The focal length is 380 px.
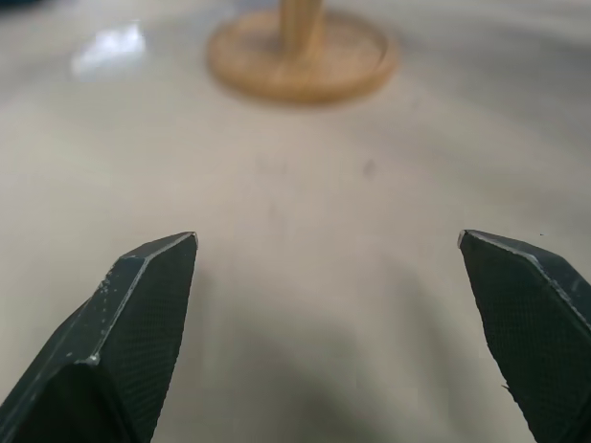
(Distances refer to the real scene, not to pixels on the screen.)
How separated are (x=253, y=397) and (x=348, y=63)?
20.0cm

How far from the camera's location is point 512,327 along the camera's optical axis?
0.08m

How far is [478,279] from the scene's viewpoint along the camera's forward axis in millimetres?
92

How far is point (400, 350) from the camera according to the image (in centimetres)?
11.0

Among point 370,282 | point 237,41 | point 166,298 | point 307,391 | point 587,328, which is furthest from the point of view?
point 237,41

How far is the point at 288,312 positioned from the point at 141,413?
0.194 ft

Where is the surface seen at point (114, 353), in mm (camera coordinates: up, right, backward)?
(-21, -29, -60)

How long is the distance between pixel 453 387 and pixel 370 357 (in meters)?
0.02

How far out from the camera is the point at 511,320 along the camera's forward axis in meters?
0.08

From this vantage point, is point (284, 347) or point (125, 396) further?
point (284, 347)

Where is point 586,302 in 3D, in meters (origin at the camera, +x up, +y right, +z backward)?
(-0.014, 0.049, -0.063)

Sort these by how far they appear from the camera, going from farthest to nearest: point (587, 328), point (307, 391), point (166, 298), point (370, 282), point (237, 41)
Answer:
point (237, 41) → point (370, 282) → point (307, 391) → point (166, 298) → point (587, 328)

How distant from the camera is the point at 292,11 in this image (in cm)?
22.2

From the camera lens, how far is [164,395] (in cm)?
7.5

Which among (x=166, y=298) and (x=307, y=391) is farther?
(x=307, y=391)

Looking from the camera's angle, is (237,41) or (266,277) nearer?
(266,277)

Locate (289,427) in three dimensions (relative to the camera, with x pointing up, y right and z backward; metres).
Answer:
(-0.052, -0.001, -0.095)

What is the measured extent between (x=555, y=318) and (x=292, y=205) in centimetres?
10.3

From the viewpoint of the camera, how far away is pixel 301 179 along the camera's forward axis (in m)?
0.17

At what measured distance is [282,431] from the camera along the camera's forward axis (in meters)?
0.09

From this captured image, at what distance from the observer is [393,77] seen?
0.775 feet
